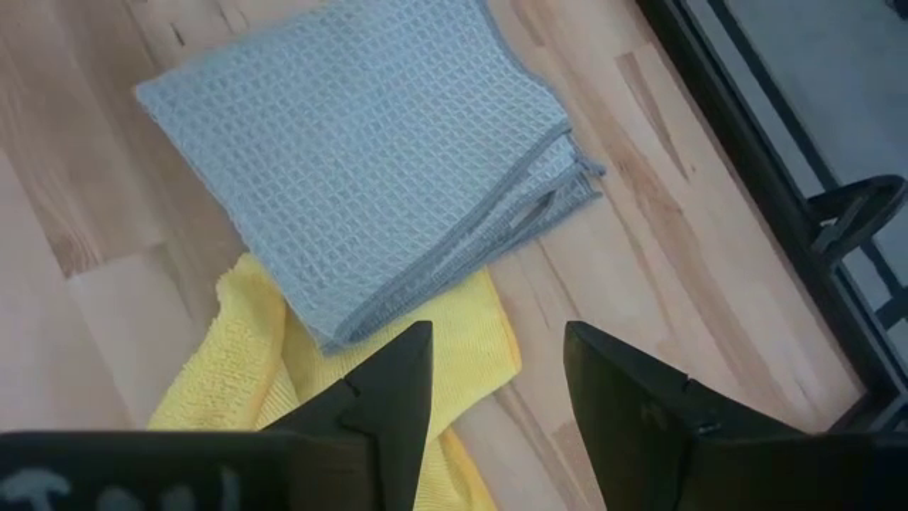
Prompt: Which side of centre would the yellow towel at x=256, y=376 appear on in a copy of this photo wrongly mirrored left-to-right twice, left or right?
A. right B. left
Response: B.

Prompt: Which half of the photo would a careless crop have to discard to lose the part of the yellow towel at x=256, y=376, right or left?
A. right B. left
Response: B.

